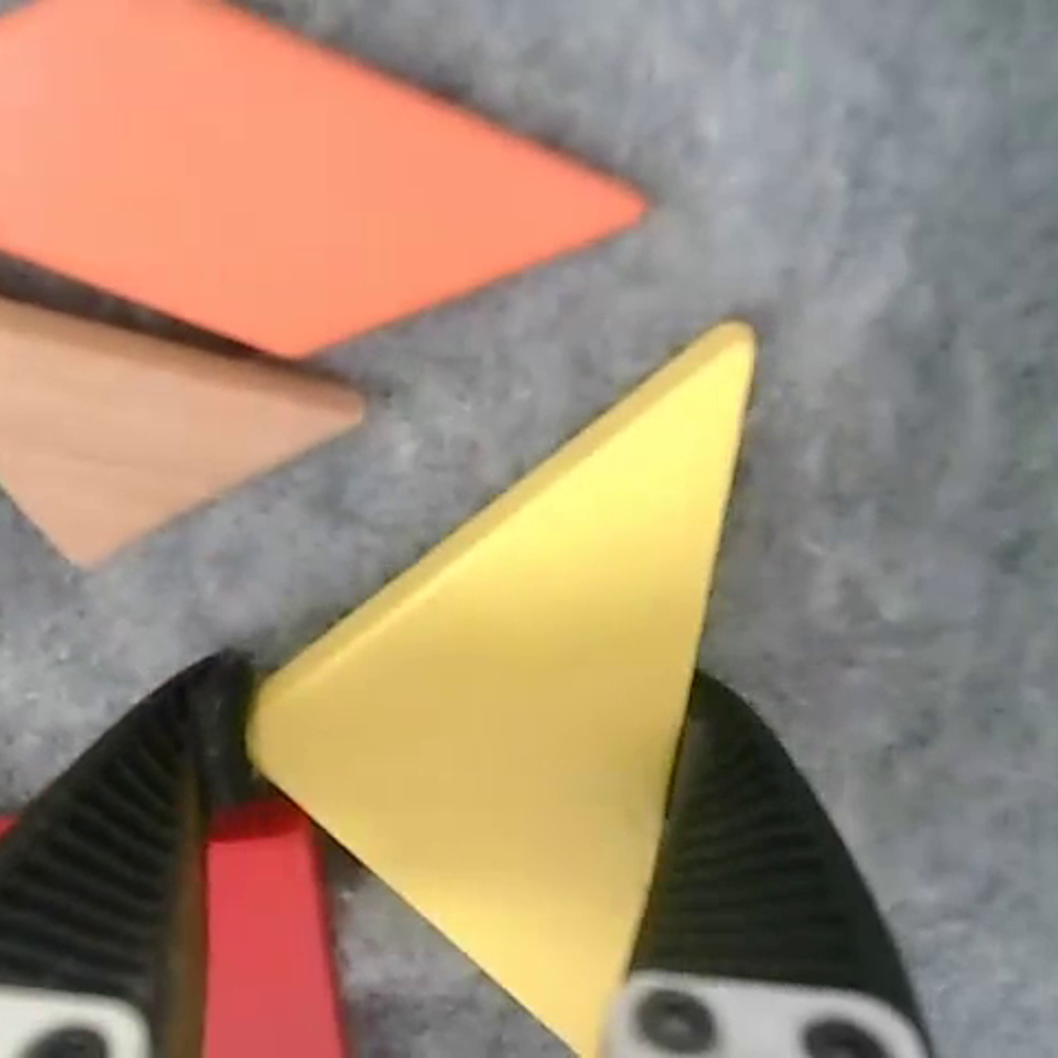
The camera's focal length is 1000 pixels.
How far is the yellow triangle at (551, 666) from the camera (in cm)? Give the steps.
Actual span ≈ 4.0 cm
Endpoints: (342, 624), (686, 694)
Span in pixels = √((686 − 342)² + (694 − 624)²) = 351 px
Distance from the camera = focal length × actual span ÷ span in pixels = 1000 × 4.0 ÷ 351 = 11.4 cm
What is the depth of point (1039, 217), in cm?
9.3
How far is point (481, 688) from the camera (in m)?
0.11
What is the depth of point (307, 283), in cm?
9.1
